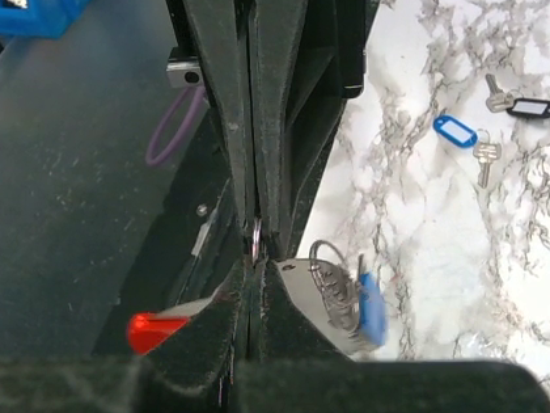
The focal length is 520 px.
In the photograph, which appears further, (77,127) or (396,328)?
(77,127)

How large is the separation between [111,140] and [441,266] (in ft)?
1.293

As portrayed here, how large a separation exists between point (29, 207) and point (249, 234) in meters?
0.503

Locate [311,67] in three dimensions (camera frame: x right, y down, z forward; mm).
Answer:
(12, -47, 175)

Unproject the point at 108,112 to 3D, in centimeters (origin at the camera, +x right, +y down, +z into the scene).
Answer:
(-20.5, -11.6, 63.2)

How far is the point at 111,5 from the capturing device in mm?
761

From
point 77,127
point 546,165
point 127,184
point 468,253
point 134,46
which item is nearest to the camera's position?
point 468,253

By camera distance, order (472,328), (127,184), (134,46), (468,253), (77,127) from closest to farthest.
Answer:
1. (472,328)
2. (468,253)
3. (127,184)
4. (77,127)
5. (134,46)

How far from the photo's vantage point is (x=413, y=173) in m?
0.487

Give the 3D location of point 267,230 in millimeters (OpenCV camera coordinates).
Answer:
(-2, 7, 148)

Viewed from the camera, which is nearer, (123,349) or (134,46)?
(123,349)

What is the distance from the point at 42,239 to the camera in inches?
21.46

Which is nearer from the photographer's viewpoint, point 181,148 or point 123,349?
point 123,349

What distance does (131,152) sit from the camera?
58.4cm

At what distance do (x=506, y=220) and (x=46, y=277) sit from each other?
1.441ft

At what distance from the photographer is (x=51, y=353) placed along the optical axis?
46.7 cm

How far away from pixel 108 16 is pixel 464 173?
1.832ft

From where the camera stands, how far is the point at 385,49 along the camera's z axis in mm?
587

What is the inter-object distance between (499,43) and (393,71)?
0.117m

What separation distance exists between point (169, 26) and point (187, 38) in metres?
0.543

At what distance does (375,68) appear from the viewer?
0.574 m

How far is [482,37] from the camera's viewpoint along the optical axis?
1.848ft

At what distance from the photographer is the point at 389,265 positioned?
1.450 ft
